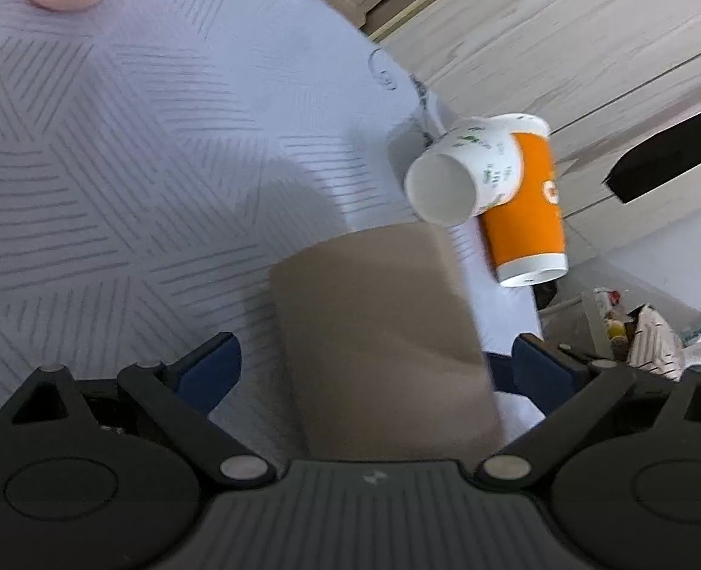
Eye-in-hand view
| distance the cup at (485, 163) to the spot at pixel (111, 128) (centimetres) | 22 |
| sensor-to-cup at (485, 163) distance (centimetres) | 27 |
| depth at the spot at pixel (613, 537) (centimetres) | 4 |
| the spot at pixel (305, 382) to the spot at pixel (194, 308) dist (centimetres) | 5 |
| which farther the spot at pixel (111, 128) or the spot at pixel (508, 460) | spot at pixel (111, 128) |
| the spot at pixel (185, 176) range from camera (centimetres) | 17 |
